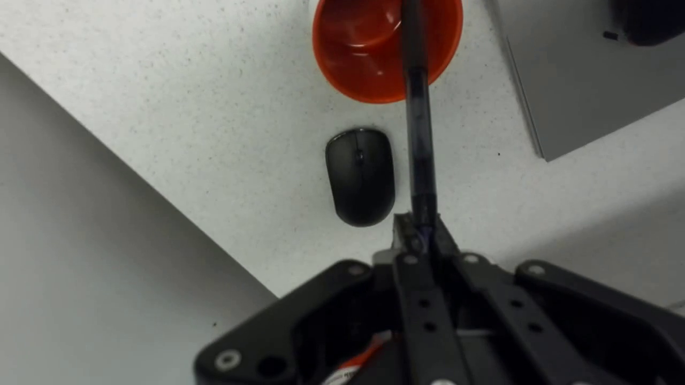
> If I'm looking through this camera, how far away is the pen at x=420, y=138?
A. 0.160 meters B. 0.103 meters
A. 0.160 meters
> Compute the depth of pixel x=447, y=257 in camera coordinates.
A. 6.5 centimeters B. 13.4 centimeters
B. 13.4 centimeters
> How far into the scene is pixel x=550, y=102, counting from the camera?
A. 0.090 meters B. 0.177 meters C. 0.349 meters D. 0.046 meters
C. 0.349 meters
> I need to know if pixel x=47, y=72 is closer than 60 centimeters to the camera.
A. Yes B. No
A. Yes
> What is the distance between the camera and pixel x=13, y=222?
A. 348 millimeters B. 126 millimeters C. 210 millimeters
A. 348 millimeters
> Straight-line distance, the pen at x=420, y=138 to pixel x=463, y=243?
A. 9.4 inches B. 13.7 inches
B. 13.7 inches
